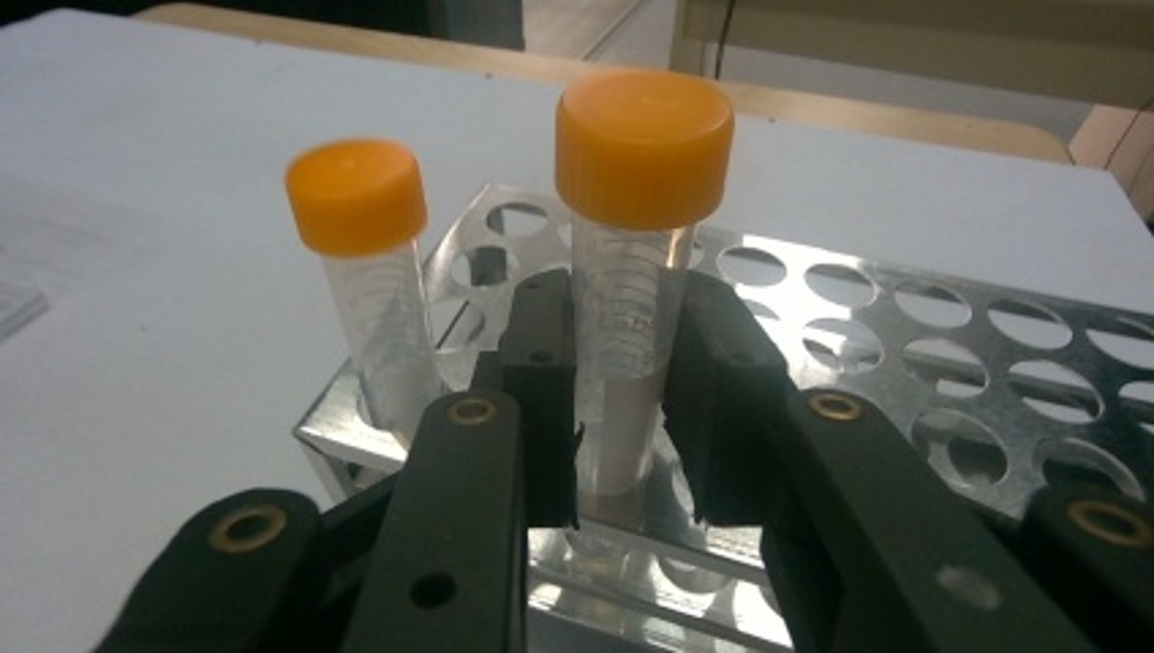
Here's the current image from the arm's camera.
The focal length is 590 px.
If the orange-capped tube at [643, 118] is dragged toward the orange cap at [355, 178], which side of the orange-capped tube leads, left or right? left
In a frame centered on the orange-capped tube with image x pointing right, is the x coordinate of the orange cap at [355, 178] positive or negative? negative
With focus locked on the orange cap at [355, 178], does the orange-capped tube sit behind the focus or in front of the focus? in front of the focus
